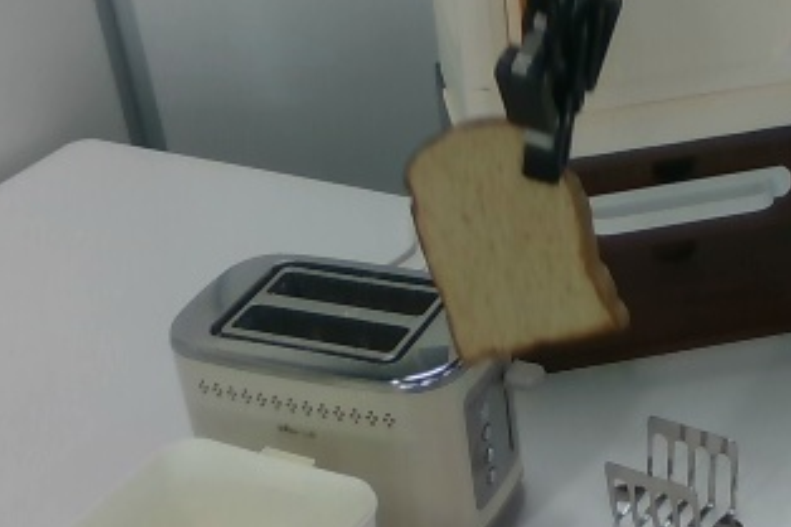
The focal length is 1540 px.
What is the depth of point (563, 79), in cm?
85.7
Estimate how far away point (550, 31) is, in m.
0.815
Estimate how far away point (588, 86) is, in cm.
89.8
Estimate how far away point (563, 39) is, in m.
0.829
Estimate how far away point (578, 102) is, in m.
0.886
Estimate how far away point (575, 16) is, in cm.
83.6
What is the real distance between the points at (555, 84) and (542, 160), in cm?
5.0
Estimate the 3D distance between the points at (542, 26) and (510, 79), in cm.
3.3
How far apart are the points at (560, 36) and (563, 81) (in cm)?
3.5
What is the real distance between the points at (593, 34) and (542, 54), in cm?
3.9
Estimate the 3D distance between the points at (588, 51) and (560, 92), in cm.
3.0
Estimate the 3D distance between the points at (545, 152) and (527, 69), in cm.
8.3
